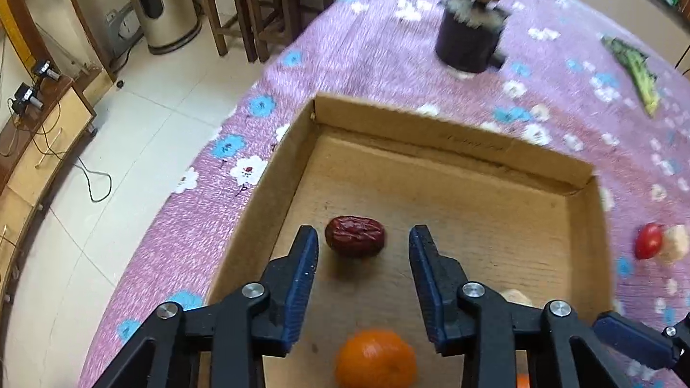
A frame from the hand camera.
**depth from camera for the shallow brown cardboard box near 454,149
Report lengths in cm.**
18 centimeters.

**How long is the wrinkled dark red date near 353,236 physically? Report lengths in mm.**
31 millimeters.

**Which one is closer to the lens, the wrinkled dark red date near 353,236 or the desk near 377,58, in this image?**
The wrinkled dark red date.

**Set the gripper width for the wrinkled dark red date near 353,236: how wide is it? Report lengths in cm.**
2 centimeters.

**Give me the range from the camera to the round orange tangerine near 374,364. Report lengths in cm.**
10 centimeters.

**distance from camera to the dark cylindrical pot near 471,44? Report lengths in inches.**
9 inches.

